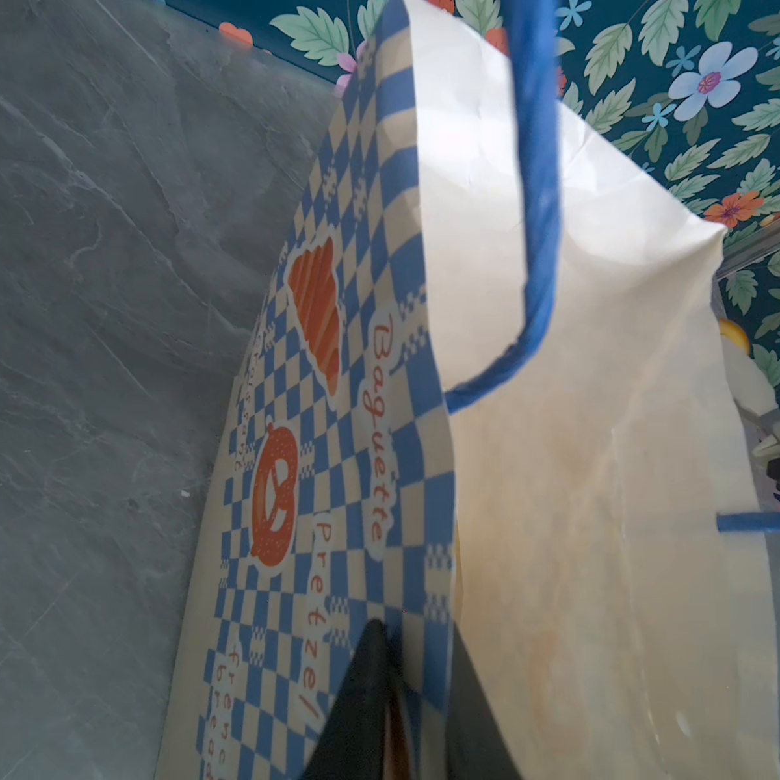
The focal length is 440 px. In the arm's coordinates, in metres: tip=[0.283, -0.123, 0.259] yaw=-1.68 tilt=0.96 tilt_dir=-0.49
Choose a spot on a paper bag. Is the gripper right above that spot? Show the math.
Paper bag: pixel (342, 418)
Where the gripper would land: (244, 608)
Gap right in the image ≈ -0.016 m, after correcting for the viewing angle (in raw pixels, the point is right of the landing spot)
Gap up in the image ≈ 0.049 m
Image right, in the arm's axes = (cos(yaw), sin(yaw)) = (cos(-1.68), sin(-1.68)) = (-0.109, -0.994)
Image up, in the arm's axes = (-sin(yaw), cos(yaw)) = (0.994, -0.109)
Move = gap right · image right + gap up · image up = -0.016 · (-0.109, -0.994) + 0.049 · (0.994, -0.109) = (0.050, 0.011) m
New position = tip + move = (0.283, -0.123) + (0.050, 0.011) = (0.333, -0.112) m
Distance to move = √(0.050² + 0.011²) = 0.051 m
Lined up (within 0.02 m)? 0.051 ≥ 0.02, so no
